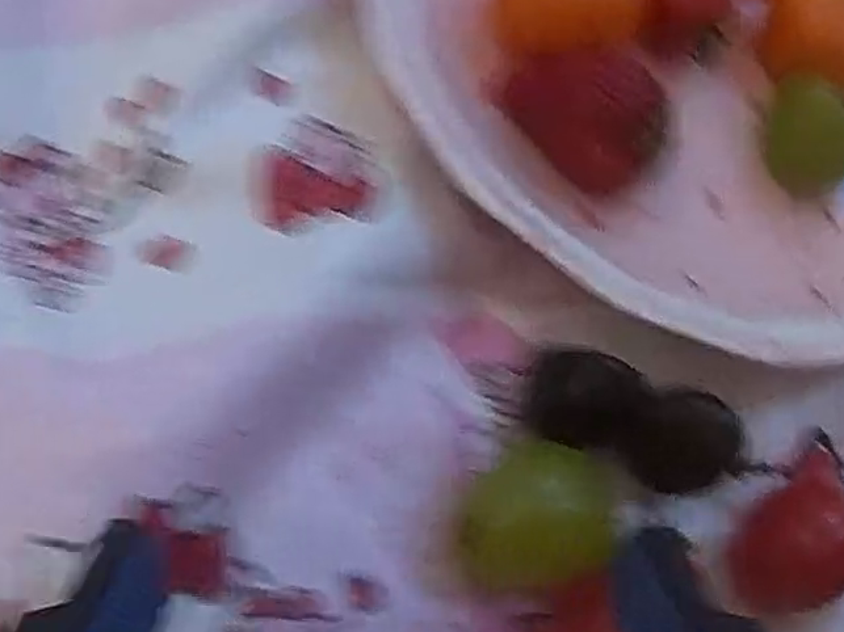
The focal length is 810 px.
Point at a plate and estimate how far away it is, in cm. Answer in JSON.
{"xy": [712, 253], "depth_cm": 20.0}
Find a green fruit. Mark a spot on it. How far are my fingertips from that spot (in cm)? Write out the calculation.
Where the fingertips would meet: at (385, 540), depth ~ 13.1 cm
Green fruit: at (537, 514), depth ~ 14.7 cm
Ahead = object depth - fingertip depth = 14.7 - 13.1 = 1.6 cm
Right of the fingertips ~ 2.8 cm
Down from the fingertips ~ 0.0 cm
Straight-line distance = sqrt(ahead**2 + right**2 + down**2) = sqrt(1.6**2 + 2.8**2 + 0.0**2) = 3.2 cm
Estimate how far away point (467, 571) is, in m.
0.150
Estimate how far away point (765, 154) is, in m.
0.210
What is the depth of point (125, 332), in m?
0.159
